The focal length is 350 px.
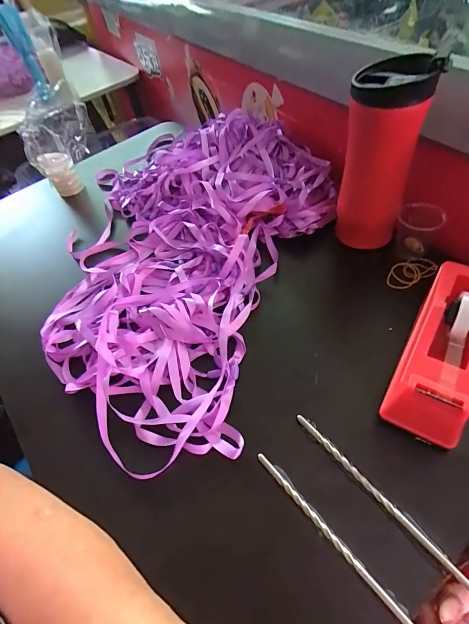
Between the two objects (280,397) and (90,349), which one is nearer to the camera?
(90,349)

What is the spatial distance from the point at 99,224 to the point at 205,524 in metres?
0.575

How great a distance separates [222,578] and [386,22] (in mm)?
1367

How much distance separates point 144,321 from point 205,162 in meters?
0.274

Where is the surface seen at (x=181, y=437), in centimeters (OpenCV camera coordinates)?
(-4.8, 11.4, 31.2)

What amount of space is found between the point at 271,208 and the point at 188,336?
21.4 cm

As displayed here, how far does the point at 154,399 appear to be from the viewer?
0.349 m

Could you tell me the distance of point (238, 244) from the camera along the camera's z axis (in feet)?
1.376

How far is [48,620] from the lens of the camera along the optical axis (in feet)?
0.696

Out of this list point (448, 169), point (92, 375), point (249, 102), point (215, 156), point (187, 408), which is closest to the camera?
point (187, 408)

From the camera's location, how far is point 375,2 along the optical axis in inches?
43.92

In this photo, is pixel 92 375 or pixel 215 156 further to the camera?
pixel 215 156

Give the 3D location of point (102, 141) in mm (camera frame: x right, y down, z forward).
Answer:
(-452, -583, 1183)

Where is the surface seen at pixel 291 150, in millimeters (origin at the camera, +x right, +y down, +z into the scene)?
(90, -254, 545)

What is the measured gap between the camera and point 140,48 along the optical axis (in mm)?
1164

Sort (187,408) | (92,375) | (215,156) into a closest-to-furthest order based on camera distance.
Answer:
(187,408)
(92,375)
(215,156)

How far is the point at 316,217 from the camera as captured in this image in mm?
447

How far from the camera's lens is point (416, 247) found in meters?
0.424

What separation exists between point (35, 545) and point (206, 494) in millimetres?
177

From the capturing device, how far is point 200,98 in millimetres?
876

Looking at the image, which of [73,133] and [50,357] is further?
[73,133]

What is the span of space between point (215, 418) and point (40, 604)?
17.0cm

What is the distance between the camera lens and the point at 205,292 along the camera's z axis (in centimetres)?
42.6
